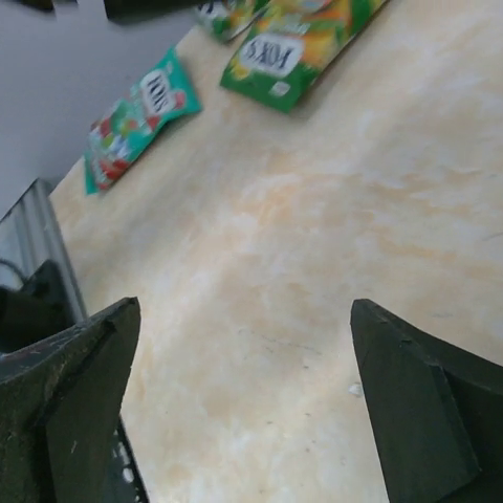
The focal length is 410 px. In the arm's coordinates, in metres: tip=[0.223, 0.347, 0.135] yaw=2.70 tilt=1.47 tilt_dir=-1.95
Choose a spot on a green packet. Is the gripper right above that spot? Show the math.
Green packet: pixel (163, 94)
Spot straight below the gripper: (360, 387)
Gap right in the picture ≈ -0.178 m
Gap up in the picture ≈ 0.360 m
Picture right, in the arm's axes = (cos(yaw), sin(yaw)) = (cos(2.70), sin(2.70)) = (-0.904, 0.427)
Picture up, in the arm's axes = (-sin(yaw), cos(yaw)) = (-0.427, -0.904)
Move = gap right * picture right + gap up * picture up = -0.178 * (-0.904, 0.427) + 0.360 * (-0.427, -0.904) = (0.007, -0.401) m
New position = tip + move = (0.223, 0.347) + (0.007, -0.401) = (0.230, -0.054) m
Distance to move = sqrt(0.007^2 + (-0.401)^2) = 0.401 m
Lined up (within 0.02 m)? 0.401 >= 0.02, so no
